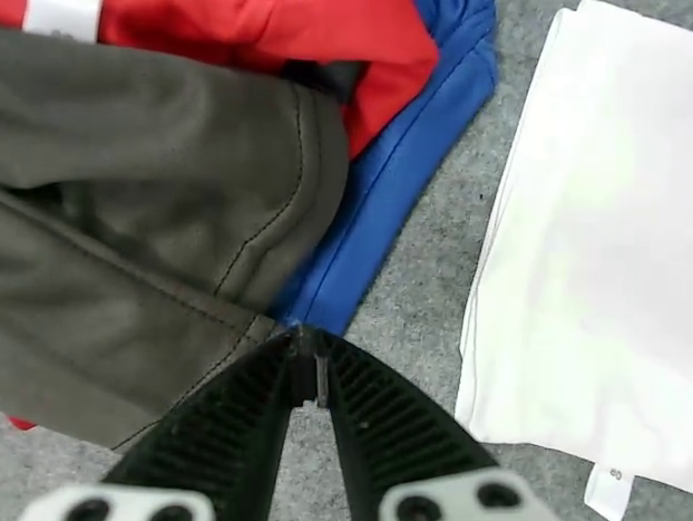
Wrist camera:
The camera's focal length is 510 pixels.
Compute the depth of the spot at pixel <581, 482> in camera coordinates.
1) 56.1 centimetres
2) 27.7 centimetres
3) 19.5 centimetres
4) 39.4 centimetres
3
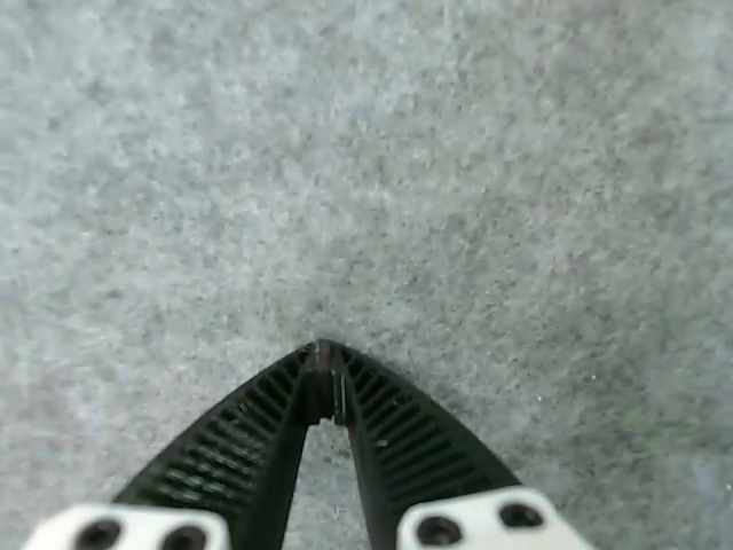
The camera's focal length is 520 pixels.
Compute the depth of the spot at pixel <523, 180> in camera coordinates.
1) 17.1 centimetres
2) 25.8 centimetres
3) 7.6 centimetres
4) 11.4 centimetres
4
